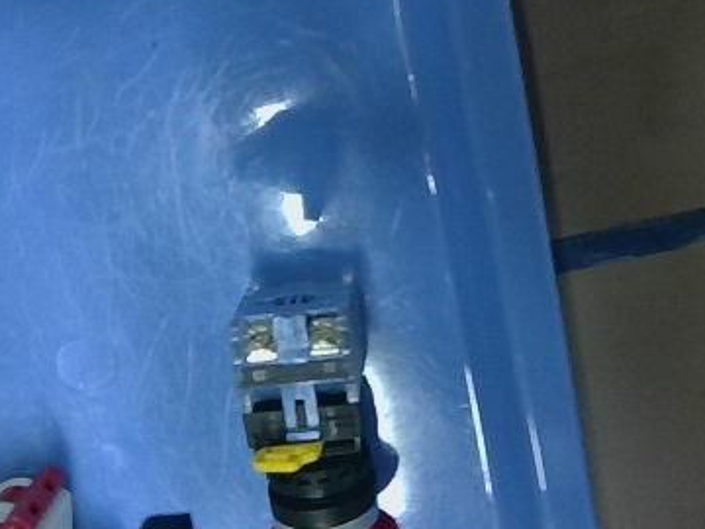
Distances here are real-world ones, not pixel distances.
The vector from point (465,140) to point (77,96) has a length of 10.4 centimeters.
From point (437,330) to point (431,30) it is 8.6 centimeters.
The camera sees point (196,167) at a depth of 25.1 centimeters.
Seen from the camera, point (437,330) lies at a depth of 26.3 centimeters.
